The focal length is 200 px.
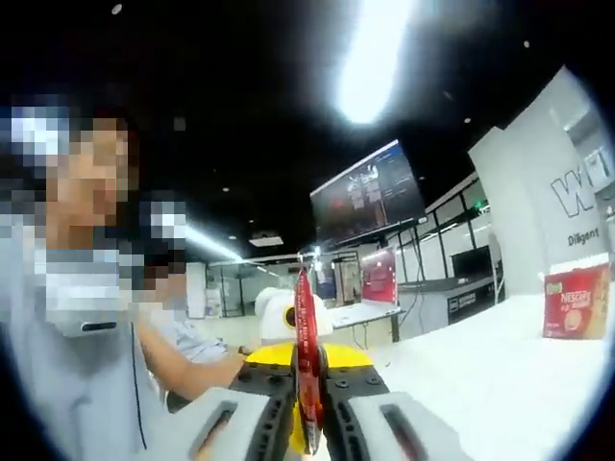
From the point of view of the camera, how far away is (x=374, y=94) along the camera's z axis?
4.433 feet

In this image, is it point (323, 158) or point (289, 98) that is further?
point (323, 158)

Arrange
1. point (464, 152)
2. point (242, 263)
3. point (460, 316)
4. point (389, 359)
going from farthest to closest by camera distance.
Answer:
point (242, 263), point (464, 152), point (460, 316), point (389, 359)

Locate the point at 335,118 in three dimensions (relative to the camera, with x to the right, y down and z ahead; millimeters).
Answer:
(292, -1433, 1872)

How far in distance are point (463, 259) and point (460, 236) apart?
58.1 cm

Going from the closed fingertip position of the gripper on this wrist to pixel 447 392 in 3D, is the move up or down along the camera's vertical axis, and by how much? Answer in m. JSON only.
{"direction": "down", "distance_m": 0.227}

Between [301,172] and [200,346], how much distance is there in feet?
8.525

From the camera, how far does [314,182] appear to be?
310.0 centimetres

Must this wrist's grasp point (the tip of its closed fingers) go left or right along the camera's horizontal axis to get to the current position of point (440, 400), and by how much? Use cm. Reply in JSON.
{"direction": "right", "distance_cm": 23.5}

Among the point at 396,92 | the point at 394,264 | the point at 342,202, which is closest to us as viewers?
the point at 394,264

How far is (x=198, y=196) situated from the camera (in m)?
3.038

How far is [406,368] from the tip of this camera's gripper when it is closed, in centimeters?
47.0

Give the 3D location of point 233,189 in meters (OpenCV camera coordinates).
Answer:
(-1.230, -0.971, 3.030)

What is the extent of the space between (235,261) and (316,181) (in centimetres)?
313.6

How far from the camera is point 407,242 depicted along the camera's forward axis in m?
5.268

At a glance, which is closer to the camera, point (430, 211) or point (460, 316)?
point (460, 316)

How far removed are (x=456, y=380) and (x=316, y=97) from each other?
2219 mm

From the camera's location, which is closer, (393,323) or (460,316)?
(393,323)

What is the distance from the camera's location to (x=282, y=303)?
0.209m

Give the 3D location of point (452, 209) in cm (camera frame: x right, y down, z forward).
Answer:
(301.5, -83.9, 345.5)

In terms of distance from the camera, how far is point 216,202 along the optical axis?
3.303 meters

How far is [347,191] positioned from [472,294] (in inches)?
84.34

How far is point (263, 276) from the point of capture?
5054 millimetres

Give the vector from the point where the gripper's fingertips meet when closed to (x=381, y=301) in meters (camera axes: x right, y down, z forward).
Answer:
(0.289, 0.157, 0.654)

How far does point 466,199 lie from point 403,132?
217.0cm

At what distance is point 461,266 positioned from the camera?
3.031 m

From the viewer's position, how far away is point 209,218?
3830 mm
